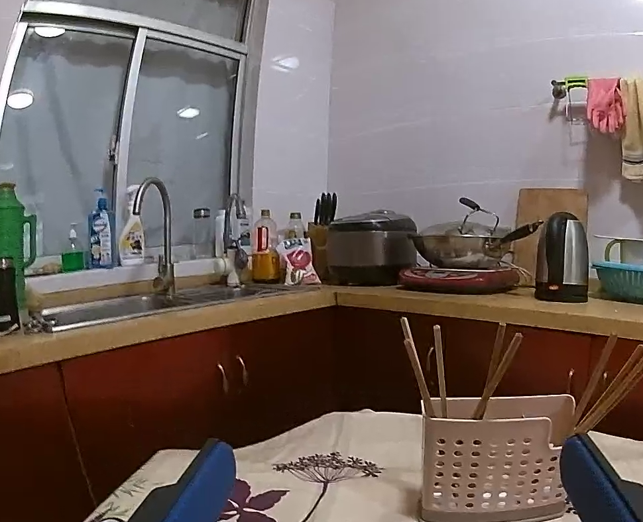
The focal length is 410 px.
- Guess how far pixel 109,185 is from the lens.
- Relative to the camera, pixel 109,185 sits at a depth of 4.6 feet.
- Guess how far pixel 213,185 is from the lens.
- Relative to the camera, pixel 213,185 sits at a depth of 5.7 feet.
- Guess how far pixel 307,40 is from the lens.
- Relative to the camera, pixel 307,40 sits at a depth of 6.1 feet.
